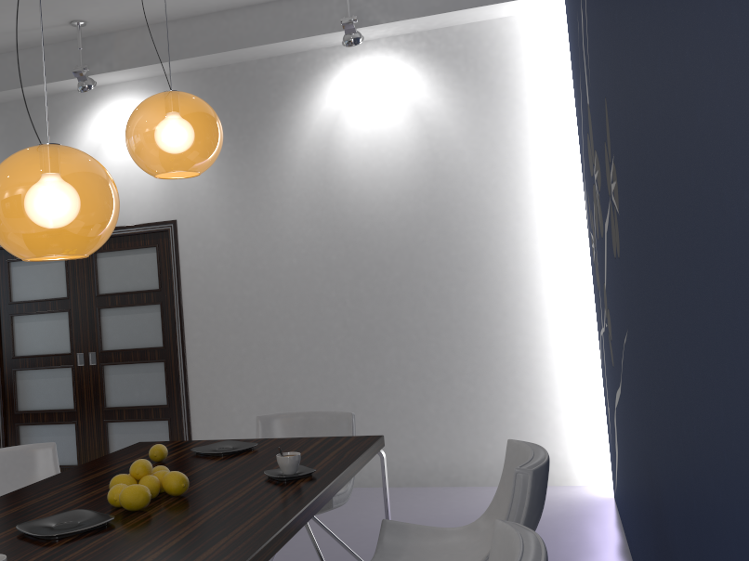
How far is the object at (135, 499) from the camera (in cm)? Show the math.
Endpoints: (119, 497), (151, 497)
Actual size ≈ 9.3 cm
Size in the image = 151 - 119 = 32 px
Focal length ≈ 820 px
Depth = focal length · actual size / size in the image = 820 · 9.3 / 32 = 238.3 cm
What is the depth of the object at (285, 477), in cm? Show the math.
Endpoints: (265, 474), (314, 469)
Actual size ≈ 16.5 cm
Size in the image = √((314 - 265)² + (474 - 469)²) = 49 px
Depth = focal length · actual size / size in the image = 820 · 16.5 / 49 = 276.1 cm
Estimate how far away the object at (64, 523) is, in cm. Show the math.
Endpoints: (24, 534), (106, 514)
Actual size ≈ 23.3 cm
Size in the image = √((106 - 24)² + (534 - 514)²) = 84 px
Depth = focal length · actual size / size in the image = 820 · 23.3 / 84 = 227.5 cm
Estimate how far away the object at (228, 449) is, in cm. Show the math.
Endpoints: (193, 452), (257, 444)
Actual size ≈ 25.9 cm
Size in the image = √((257 - 193)² + (452 - 444)²) = 64 px
Depth = focal length · actual size / size in the image = 820 · 25.9 / 64 = 331.8 cm
